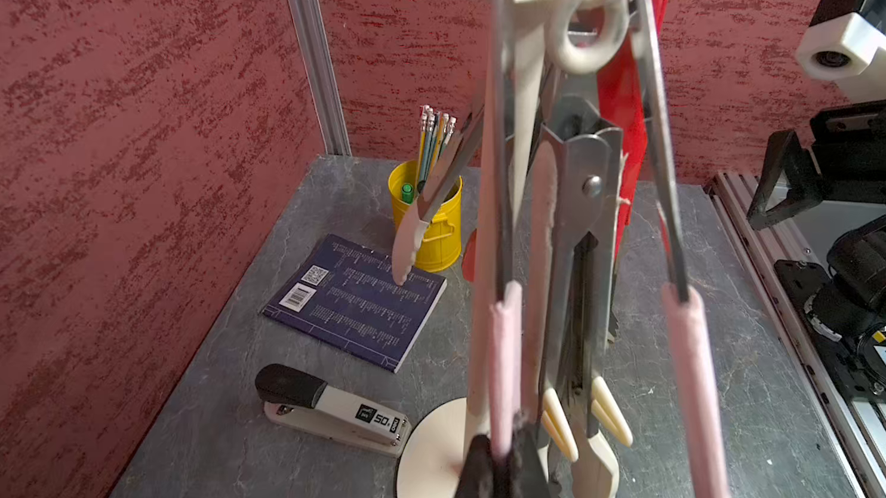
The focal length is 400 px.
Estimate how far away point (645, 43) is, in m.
0.07
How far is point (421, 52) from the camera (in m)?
0.66
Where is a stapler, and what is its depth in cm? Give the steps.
Location: (304, 405)
Endpoints: (255, 386), (407, 436)
Apparent span = sqrt((407 - 255)^2 + (436 - 386)^2) = 160 px
Real span: about 14.8 cm
Depth = focal length * real span / apparent span = 400 * 14.8 / 160 = 37.0 cm
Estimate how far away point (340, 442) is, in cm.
40.0
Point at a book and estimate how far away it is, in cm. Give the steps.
Location: (340, 300)
Endpoints: (333, 345), (375, 250)
Apparent span = sqrt((375 - 333)^2 + (345 - 250)^2) = 104 px
Real span: about 13.2 cm
Depth = focal length * real span / apparent span = 400 * 13.2 / 104 = 50.8 cm
